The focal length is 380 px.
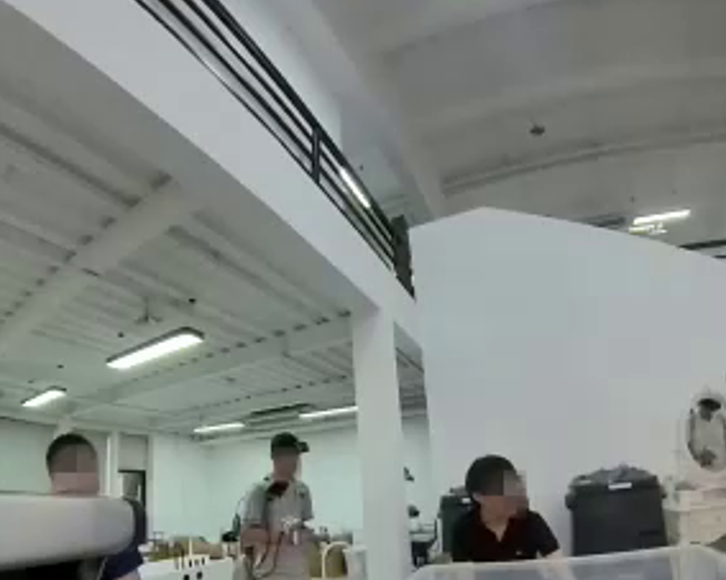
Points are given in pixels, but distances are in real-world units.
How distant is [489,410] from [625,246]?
1.94 metres

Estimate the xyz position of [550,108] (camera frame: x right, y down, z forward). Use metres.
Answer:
(2.680, -2.794, 5.472)

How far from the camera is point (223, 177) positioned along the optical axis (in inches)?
67.07

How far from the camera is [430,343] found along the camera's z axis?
347.3 centimetres

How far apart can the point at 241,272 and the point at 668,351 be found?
336.3 cm

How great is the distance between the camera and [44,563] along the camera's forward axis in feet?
0.33

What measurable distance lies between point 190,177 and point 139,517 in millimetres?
1792

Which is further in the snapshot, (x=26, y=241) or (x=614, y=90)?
(x=614, y=90)

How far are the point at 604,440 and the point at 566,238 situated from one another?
1.84 m

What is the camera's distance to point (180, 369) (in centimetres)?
411.0

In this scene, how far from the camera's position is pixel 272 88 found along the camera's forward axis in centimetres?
276.2

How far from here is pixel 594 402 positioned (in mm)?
2663

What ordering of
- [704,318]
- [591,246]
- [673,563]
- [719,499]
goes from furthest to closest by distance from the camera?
[591,246]
[704,318]
[719,499]
[673,563]

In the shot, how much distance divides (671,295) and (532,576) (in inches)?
126.26

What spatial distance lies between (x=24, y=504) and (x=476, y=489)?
153.2cm

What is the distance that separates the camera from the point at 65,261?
2.30m

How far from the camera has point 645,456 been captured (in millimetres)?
2317

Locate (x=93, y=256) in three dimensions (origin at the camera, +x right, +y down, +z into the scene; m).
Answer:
(-1.576, -0.276, 2.097)

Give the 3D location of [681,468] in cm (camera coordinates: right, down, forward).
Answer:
(240.7, 116.7, 216.1)

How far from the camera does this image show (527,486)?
8.325 ft

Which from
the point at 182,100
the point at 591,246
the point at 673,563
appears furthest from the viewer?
the point at 591,246

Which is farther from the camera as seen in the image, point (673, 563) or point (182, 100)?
point (182, 100)
